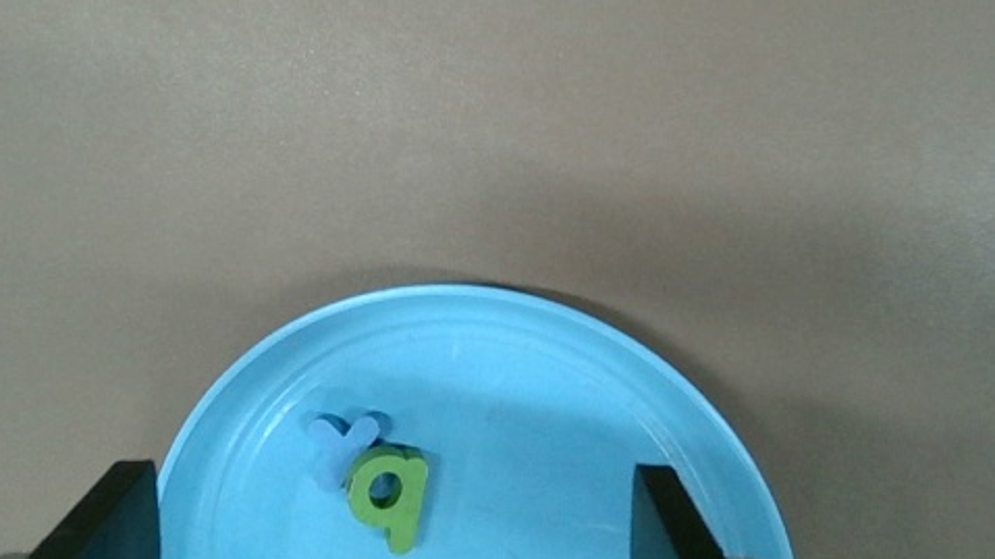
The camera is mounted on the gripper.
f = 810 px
Determine if the end effector, advanced 57 mm along its pointing direction, would still be short of the blue plate at [532, 408]. Write 1 for yes and 0 for no. Answer: 1
How far should the end effector advance along its axis to be level with the small green letter at [389, 506]? Answer: Still 85 mm.
How far to the side of the end effector does the small green letter at [389, 506] lie? Answer: Around 7 mm left.
